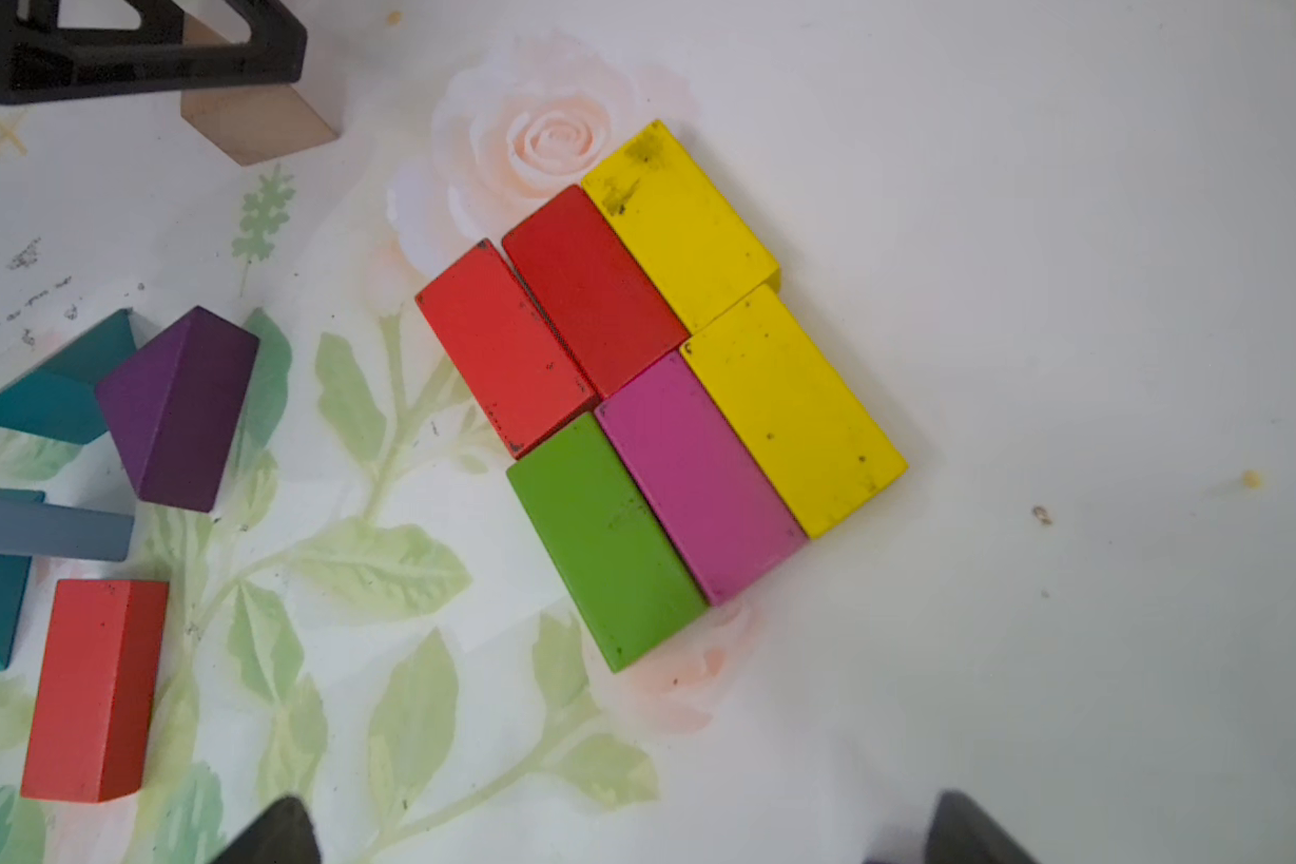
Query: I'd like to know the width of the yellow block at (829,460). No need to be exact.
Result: Roughly 3 centimeters
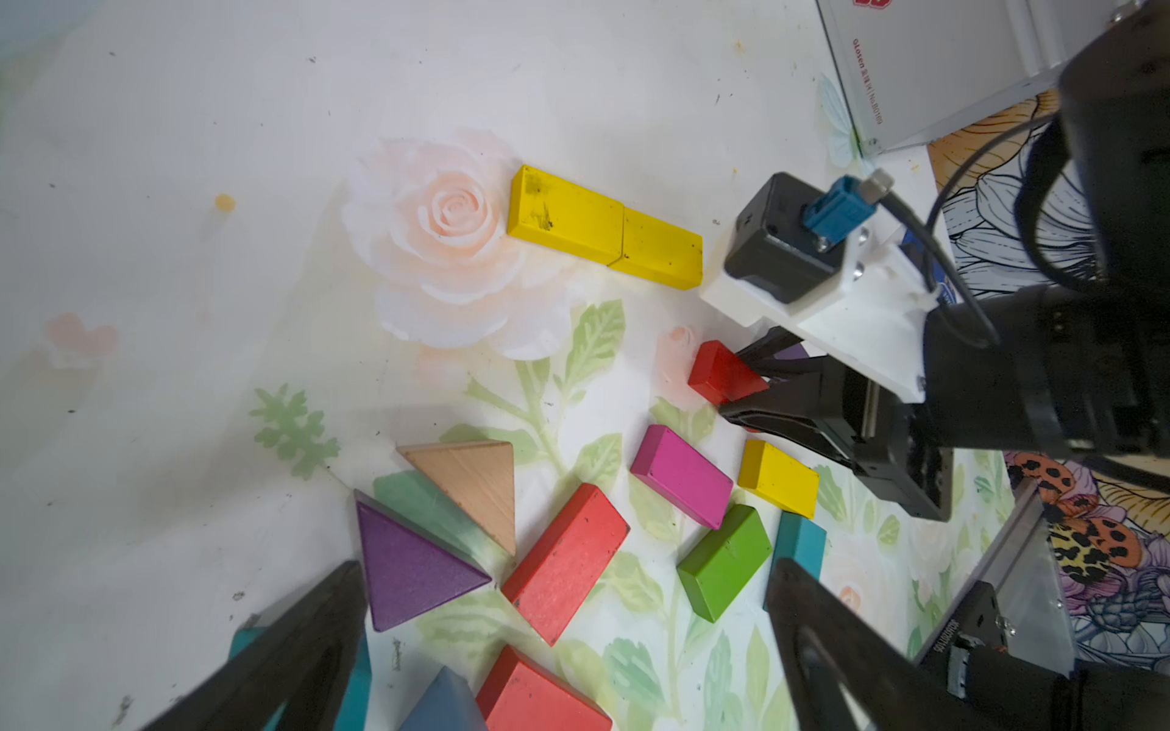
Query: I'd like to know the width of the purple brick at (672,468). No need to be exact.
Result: Roughly 3 centimeters
